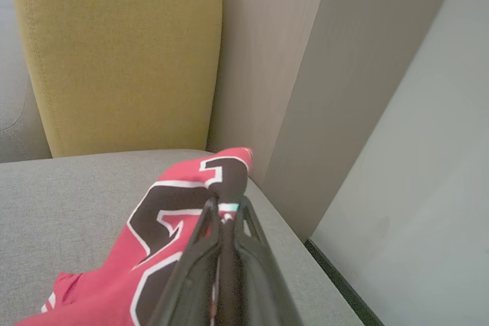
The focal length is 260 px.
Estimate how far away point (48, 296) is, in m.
0.204
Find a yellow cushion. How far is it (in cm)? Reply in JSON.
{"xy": [122, 28], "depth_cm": 35.4}
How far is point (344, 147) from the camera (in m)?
0.429
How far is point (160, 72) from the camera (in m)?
0.412
